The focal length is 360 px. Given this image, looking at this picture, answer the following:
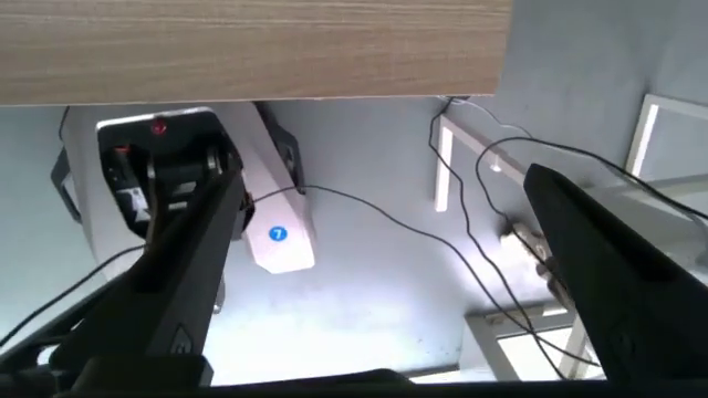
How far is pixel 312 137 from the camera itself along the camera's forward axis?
1.106m

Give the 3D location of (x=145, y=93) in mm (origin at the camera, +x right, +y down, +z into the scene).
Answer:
(-171, -87, 297)

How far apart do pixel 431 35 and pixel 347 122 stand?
0.806m

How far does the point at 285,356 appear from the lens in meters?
1.447

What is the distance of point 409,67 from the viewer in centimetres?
31.4

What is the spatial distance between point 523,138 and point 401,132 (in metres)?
0.435

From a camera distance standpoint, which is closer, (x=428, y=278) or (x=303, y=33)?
(x=303, y=33)

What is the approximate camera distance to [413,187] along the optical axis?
1214 millimetres

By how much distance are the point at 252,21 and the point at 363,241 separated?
1037 mm

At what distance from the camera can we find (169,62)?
0.290 meters

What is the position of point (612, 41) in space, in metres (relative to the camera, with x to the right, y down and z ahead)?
(0.819, -0.495, 1.128)

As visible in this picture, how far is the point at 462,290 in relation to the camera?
142.0cm

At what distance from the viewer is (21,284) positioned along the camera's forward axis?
45.89 inches

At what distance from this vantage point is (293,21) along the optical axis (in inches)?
11.32

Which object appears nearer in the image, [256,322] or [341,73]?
[341,73]

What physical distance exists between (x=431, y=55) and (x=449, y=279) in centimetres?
120.1
